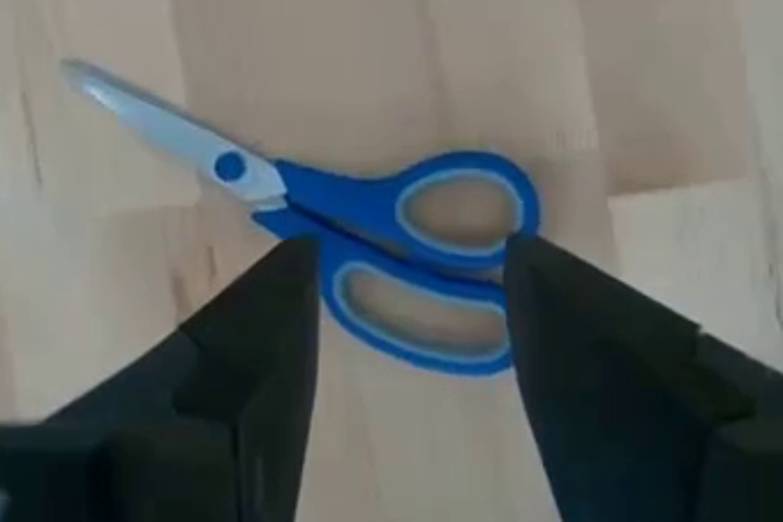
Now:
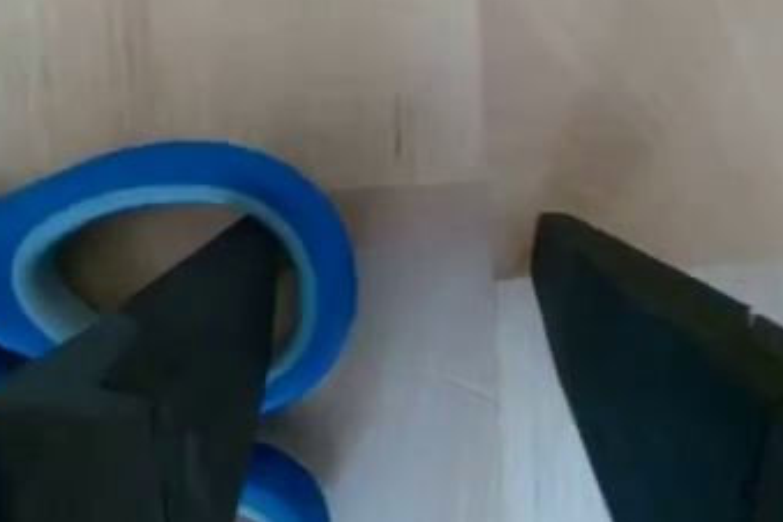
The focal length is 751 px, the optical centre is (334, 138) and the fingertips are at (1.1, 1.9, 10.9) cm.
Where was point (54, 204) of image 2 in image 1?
[411, 179]
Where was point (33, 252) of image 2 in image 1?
[403, 200]
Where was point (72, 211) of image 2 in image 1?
[419, 181]
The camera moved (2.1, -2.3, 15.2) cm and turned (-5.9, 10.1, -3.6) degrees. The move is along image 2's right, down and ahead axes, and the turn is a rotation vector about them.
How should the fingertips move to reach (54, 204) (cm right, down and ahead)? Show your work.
Same point in image 1: (411, 179)
Lens distortion: small
Without the rotation = (411, 179) rotated by (5.9, -10.1, 3.6) degrees = (278, 102)
Parallax in x = 278 - 54 = 224 px
Pixels from centre = 278 - 334 = -56 px
Depth = (focal length * move right - pixels from centre * move ahead) / parallax = (751 * 2.1 - (-56) * 15.2) / 224 = (1577.1 - (-851.2)) / 224 = 2428.3 / 224 = 10.8 cm
Right of the camera = (x - centre x) * depth / focal length = (54 - 334) * 10.8 / 751 = -4.0 cm
Down from the camera = (y - centre y) * depth / focal length = (204 - 138) * 10.8 / 751 = 0.9 cm
Offset = (right, down, depth) - fingertips = (-4.0, 0.9, 10.8) - (1.1, 1.9, 10.9) = (-5.1, -1.0, -0.1) cm
Would closing now pinch that exact spot? no
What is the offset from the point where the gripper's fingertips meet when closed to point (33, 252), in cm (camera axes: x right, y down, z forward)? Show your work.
Same point in image 1: (403, 200)
Lens distortion: small
Without the rotation = (403, 200) rotated by (5.9, -10.1, 3.6) degrees = (269, 122)
Parallax in x = 269 - 33 = 236 px
Pixels from centre = 269 - 334 = -65 px
Depth = (focal length * move right - pixels from centre * move ahead) / parallax = (751 * 2.1 - (-65) * 15.2) / 236 = (1577.1 - (-988)) / 236 = 2565.1 / 236 = 10.9 cm
Right of the camera = (x - centre x) * depth / focal length = (33 - 334) * 10.9 / 751 = -4.4 cm
Down from the camera = (y - centre y) * depth / focal length = (252 - 138) * 10.9 / 751 = 1.7 cm
Offset = (right, down, depth) - fingertips = (-4.4, 1.7, 10.9) - (1.1, 1.9, 10.9) = (-5.5, -0.2, 0.0) cm
Would closing now pinch that exact spot? no
